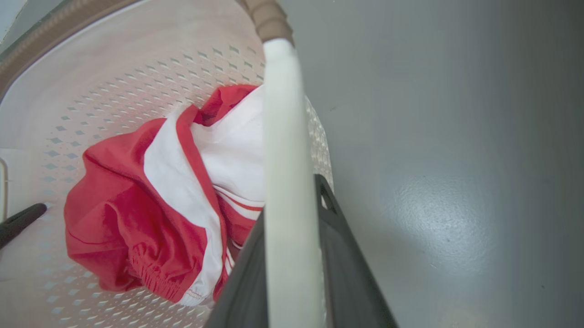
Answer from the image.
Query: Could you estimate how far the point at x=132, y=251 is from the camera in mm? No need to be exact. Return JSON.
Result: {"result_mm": 174}
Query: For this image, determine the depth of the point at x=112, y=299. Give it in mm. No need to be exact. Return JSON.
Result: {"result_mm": 200}
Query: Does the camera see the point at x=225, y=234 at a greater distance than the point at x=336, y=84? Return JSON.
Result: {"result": false}
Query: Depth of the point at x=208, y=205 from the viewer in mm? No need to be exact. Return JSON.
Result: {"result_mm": 166}
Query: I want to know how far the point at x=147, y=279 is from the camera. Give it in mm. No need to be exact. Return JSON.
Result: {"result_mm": 172}
